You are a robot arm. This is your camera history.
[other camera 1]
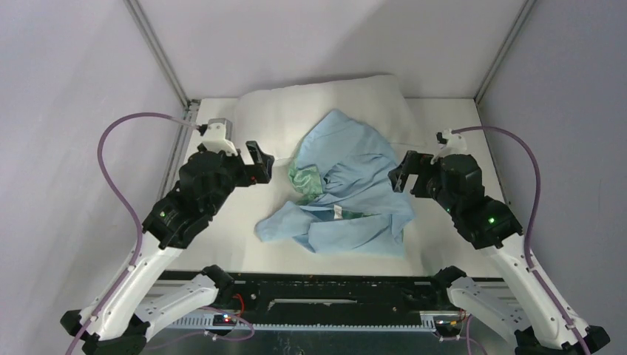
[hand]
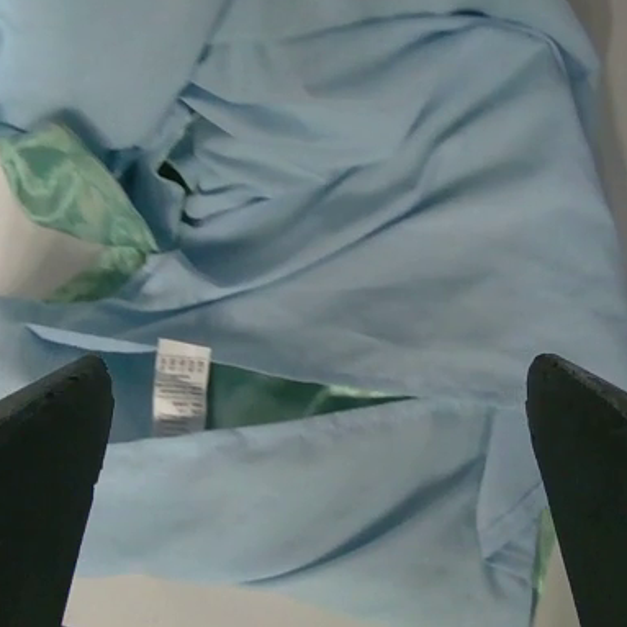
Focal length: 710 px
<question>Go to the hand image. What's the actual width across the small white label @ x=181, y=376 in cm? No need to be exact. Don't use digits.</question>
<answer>Three centimetres.</answer>
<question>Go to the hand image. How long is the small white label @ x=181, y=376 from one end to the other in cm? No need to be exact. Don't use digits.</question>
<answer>Five centimetres.</answer>
